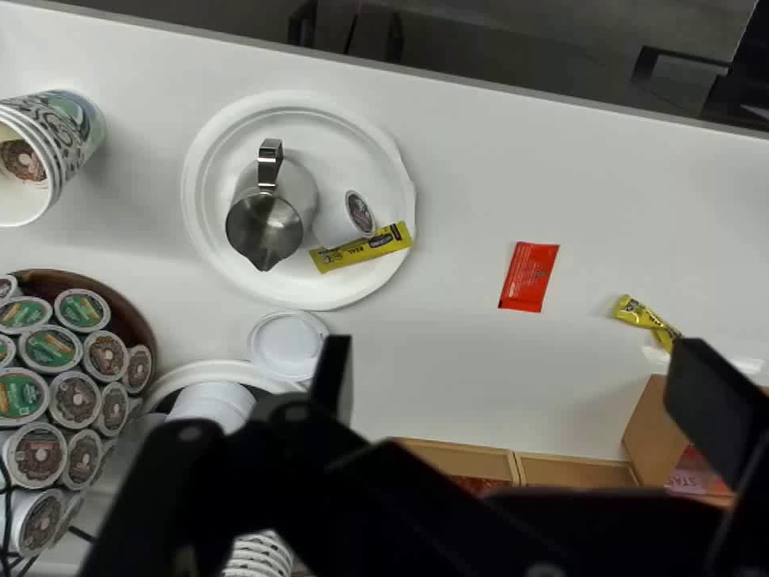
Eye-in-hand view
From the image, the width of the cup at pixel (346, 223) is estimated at 5.8 centimetres.
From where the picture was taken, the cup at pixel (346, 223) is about 54.6 centimetres away.
